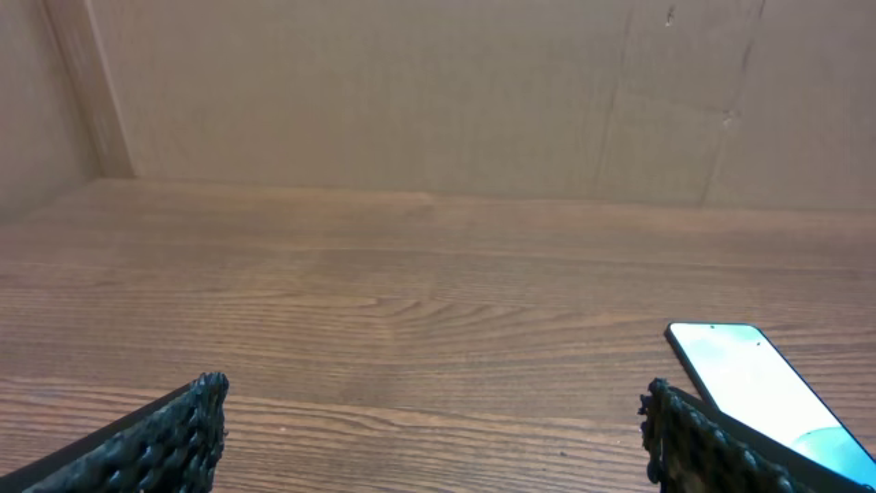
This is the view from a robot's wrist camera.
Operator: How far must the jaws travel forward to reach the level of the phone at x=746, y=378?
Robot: That'd be 17.2 centimeters.
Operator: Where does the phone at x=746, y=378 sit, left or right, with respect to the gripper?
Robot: The answer is right.
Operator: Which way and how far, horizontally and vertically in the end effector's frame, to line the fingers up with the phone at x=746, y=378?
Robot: Move 22.1 centimeters to the right and 15.2 centimeters down.
